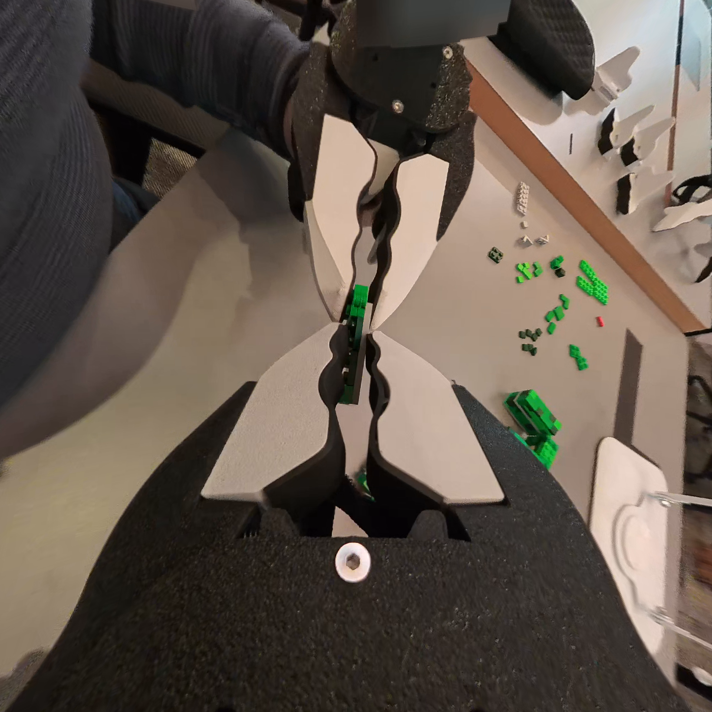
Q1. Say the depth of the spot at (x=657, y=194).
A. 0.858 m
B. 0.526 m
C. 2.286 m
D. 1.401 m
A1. B

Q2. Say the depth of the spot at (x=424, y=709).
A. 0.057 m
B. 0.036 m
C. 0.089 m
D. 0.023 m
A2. B

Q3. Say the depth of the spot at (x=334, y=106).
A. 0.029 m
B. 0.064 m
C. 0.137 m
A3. C

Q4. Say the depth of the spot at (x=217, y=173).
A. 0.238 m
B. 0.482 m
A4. A

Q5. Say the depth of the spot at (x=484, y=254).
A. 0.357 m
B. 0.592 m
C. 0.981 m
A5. A

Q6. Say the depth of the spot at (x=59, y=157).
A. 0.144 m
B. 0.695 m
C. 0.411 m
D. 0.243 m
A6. A

